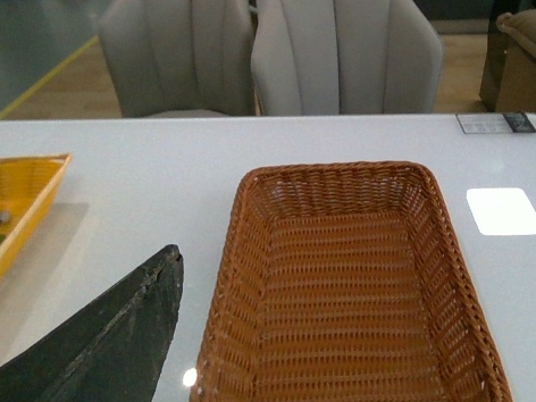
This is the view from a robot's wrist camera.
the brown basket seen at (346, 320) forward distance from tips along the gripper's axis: 24.0 centimetres
